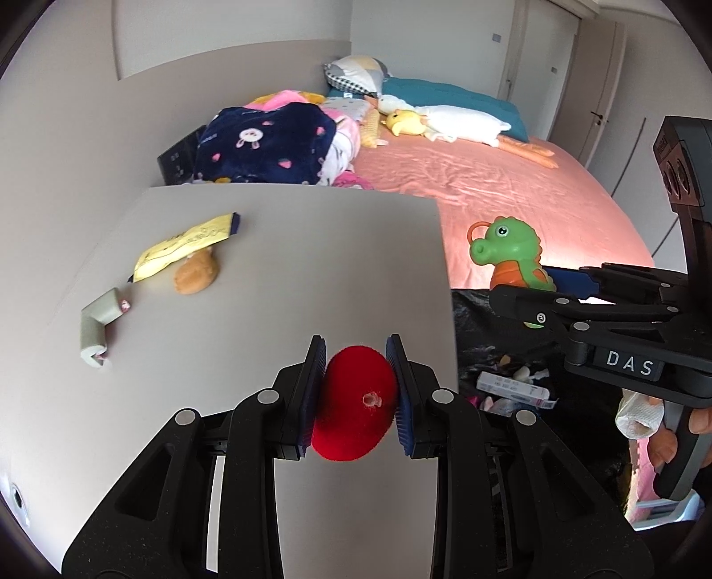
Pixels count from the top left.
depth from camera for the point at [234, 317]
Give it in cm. 21.3 cm.
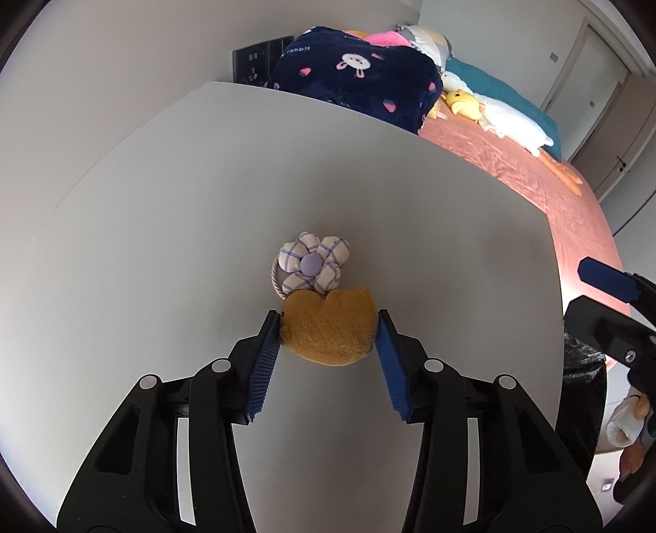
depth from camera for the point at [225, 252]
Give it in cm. 13.8 cm.
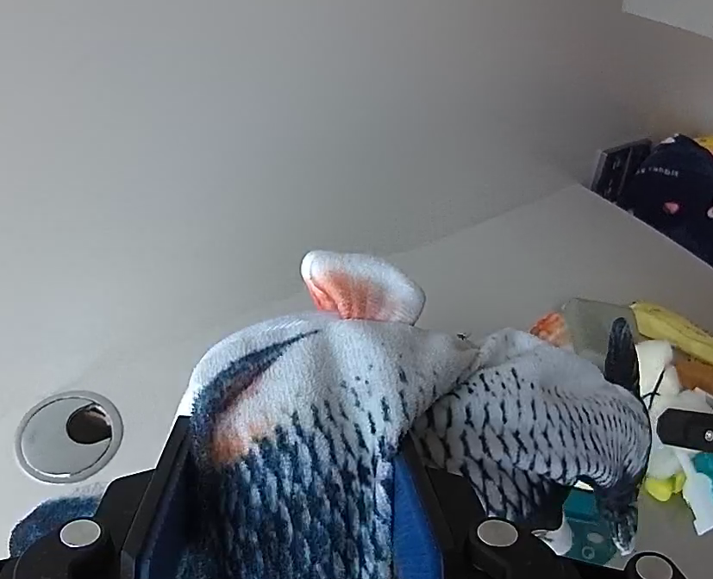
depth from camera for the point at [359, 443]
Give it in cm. 10.6 cm.
